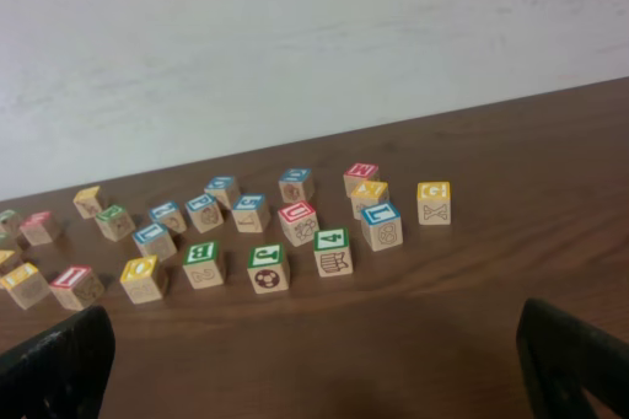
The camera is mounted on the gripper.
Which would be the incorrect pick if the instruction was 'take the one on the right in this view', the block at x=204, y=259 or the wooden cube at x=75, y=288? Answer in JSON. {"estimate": "the wooden cube"}
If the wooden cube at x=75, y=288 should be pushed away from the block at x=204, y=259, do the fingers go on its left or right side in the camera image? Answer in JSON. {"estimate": "right"}
